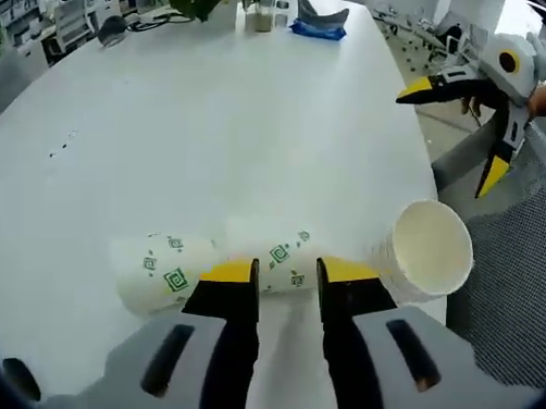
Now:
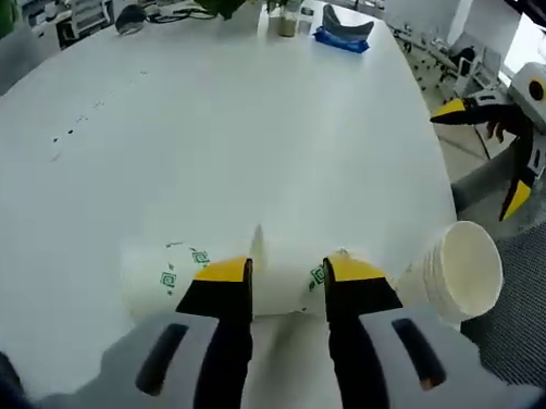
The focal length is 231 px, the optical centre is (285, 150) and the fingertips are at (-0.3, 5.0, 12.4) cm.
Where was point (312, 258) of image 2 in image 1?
[276, 240]
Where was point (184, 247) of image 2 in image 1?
[162, 236]
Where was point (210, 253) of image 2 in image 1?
[183, 239]
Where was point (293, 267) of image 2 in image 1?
[253, 247]
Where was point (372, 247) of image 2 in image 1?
[346, 230]
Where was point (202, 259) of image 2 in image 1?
[177, 245]
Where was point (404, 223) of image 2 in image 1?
[378, 205]
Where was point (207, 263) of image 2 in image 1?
[180, 248]
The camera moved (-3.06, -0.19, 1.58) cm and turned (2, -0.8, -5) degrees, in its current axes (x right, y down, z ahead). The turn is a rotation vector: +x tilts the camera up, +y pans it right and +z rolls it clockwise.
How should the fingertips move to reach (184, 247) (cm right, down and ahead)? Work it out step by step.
Same point in image 1: (162, 236)
Lens distortion: too large to triangulate
Depth by eye ≈ 13.7 cm
Right of the camera ≈ -6.9 cm
Down from the camera ≈ 6.6 cm
Offset = (right, down, depth) - fingertips = (-6.9, 6.6, 13.7) - (-0.3, 5.0, 12.4) = (-6.6, 1.6, 1.3) cm
Between the fingers? no
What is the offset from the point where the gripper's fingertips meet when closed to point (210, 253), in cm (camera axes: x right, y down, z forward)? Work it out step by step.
Same point in image 1: (183, 239)
Lens distortion: too large to triangulate
Depth by eye ≈ 13.9 cm
Right of the camera ≈ -5.1 cm
Down from the camera ≈ 7.0 cm
Offset = (right, down, depth) - fingertips = (-5.1, 7.0, 13.9) - (-0.3, 5.0, 12.4) = (-4.8, 2.0, 1.5) cm
Between the fingers? no
